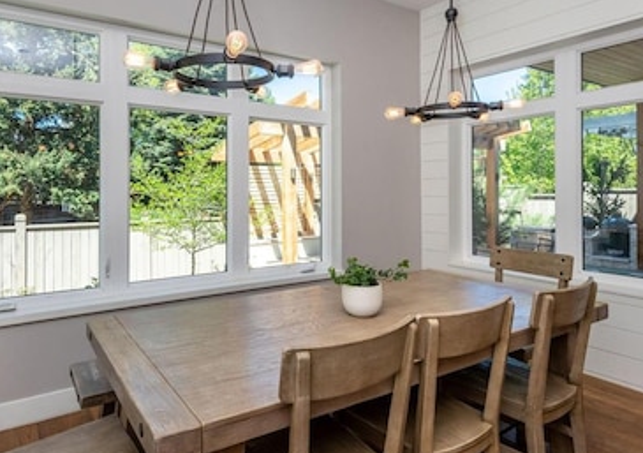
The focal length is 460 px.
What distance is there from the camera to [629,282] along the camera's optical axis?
3.37 metres

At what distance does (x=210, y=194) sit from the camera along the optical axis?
10.7 ft

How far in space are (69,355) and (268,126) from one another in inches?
82.9

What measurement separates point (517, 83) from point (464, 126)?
530mm

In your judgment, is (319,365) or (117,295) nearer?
(319,365)

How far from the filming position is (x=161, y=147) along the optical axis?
301 cm

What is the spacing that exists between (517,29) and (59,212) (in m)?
3.55

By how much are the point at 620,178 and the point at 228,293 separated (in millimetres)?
2836

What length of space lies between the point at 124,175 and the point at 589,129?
3280mm

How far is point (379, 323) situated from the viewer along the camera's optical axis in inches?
78.0

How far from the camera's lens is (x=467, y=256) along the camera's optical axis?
4339mm

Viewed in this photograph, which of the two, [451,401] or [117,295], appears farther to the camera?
[117,295]

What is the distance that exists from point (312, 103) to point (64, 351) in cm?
257

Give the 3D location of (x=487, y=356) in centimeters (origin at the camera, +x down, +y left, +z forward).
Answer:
(46, -58, 173)

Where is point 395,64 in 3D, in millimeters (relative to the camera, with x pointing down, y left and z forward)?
(-1458, -635, 4179)

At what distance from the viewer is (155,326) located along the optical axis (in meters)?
1.88

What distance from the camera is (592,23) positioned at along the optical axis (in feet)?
10.7

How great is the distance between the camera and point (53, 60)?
8.47 feet

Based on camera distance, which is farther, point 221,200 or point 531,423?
point 221,200

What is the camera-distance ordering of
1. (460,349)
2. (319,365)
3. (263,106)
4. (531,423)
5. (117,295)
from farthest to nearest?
(263,106) > (117,295) > (531,423) > (460,349) > (319,365)

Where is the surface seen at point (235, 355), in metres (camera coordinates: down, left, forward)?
(0.44, 0.31, 1.60)

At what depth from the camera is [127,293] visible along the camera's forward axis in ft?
9.37

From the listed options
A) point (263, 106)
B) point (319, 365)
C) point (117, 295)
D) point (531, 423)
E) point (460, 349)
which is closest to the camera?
point (319, 365)
